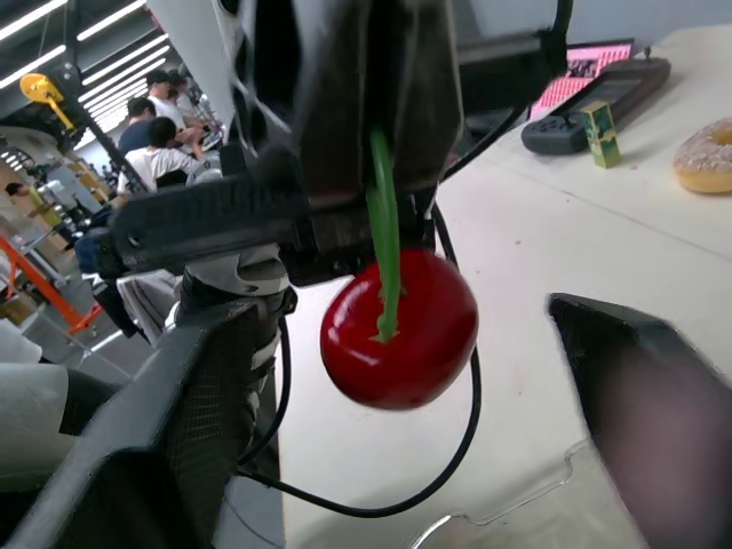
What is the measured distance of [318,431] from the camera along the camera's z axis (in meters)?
0.41

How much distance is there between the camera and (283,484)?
354 millimetres

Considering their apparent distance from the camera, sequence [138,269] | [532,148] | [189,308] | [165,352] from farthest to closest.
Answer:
[532,148] > [189,308] > [138,269] > [165,352]

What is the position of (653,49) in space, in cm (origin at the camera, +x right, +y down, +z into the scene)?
(43.9, -34.6, 67.9)

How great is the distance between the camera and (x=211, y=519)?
0.07 metres

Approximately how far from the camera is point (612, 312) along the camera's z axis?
0.256ft

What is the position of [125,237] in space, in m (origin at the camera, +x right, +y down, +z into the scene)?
(-0.054, -0.008, 0.098)

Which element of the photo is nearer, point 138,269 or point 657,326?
point 657,326

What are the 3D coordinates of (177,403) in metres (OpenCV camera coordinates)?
(-0.026, 0.017, 0.061)

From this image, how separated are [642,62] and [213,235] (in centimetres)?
69.2

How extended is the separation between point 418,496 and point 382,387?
0.813 feet

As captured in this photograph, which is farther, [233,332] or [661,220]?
[661,220]

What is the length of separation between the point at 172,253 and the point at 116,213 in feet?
0.05

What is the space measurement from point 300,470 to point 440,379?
336mm

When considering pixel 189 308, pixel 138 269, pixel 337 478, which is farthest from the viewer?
pixel 337 478

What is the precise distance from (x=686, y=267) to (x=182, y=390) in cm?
39.1

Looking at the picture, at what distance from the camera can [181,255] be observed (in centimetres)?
10.2

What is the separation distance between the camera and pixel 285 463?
0.39 meters

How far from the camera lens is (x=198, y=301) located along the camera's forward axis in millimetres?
254

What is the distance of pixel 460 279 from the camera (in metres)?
0.09

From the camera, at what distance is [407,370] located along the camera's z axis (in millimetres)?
81

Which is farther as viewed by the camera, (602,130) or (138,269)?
(602,130)

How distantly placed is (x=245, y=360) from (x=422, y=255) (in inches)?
1.58
